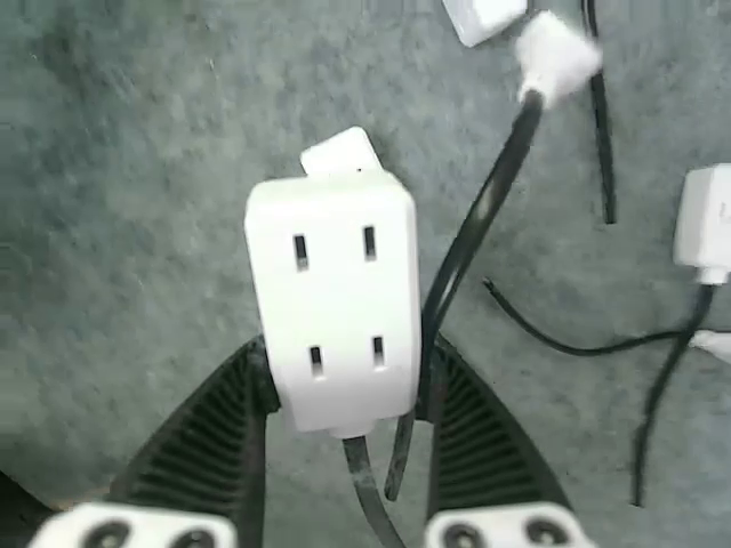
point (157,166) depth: 224 mm
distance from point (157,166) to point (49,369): 105 mm
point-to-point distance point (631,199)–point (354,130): 145 mm
